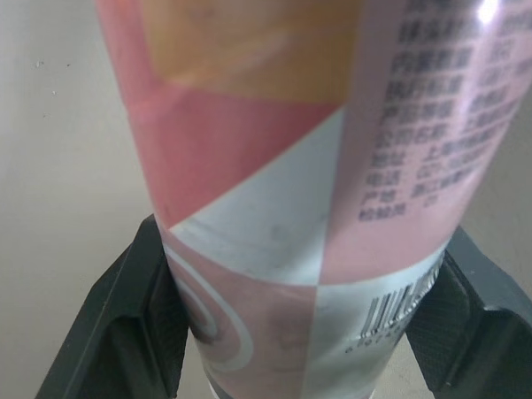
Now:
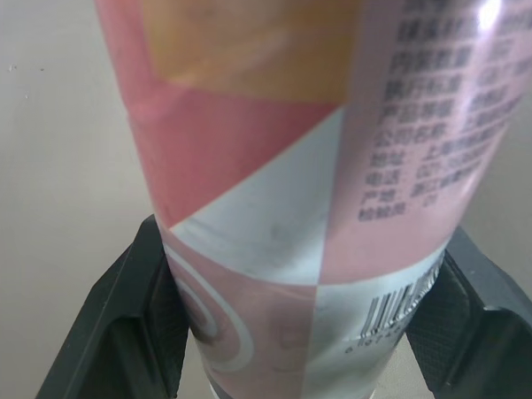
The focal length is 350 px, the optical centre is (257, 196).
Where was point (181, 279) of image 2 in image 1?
on the gripper
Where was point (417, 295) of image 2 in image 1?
on the gripper
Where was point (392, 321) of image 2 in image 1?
on the gripper
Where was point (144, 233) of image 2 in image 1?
on the gripper
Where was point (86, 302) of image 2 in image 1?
on the gripper
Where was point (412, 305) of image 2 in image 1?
on the gripper
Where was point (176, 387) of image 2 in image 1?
on the gripper
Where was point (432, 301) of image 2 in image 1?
on the gripper
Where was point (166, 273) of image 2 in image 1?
on the gripper
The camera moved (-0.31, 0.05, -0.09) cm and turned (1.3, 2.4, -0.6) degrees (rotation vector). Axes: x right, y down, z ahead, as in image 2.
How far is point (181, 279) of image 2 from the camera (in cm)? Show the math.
Match in image 1: it moves with the camera, so can't triangulate
Estimated depth ≈ 6.1 cm
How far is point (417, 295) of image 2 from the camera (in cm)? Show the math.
Match in image 1: it moves with the camera, so can't triangulate
Estimated depth ≈ 6.0 cm
